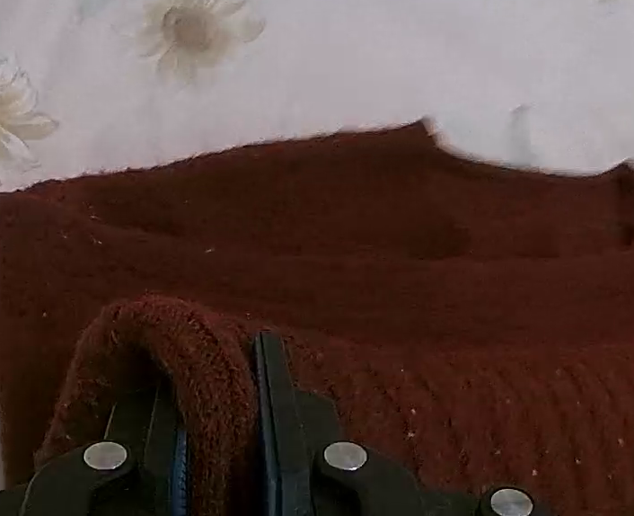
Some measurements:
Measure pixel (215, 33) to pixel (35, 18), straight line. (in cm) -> 9.3
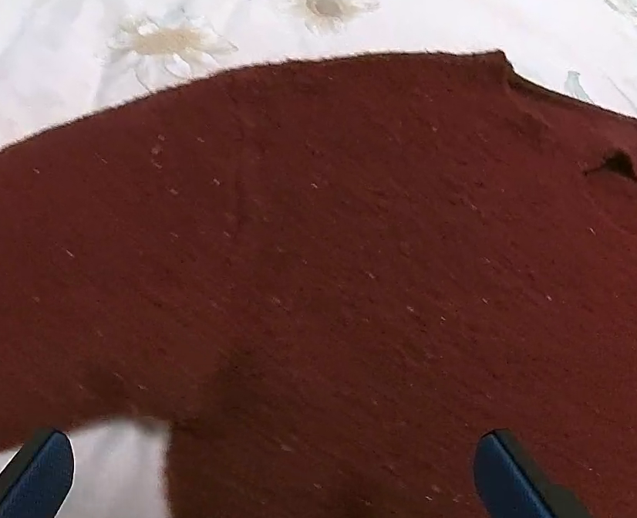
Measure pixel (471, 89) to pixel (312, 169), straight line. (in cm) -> 11.7
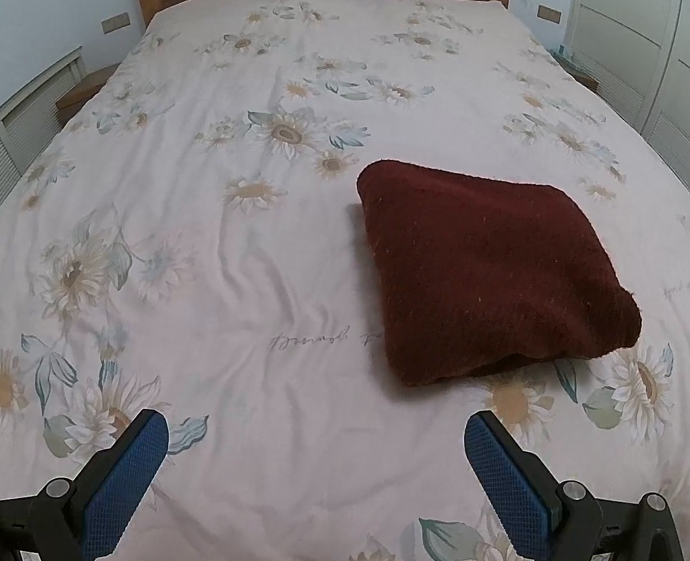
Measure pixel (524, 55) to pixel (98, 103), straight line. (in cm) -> 135.3
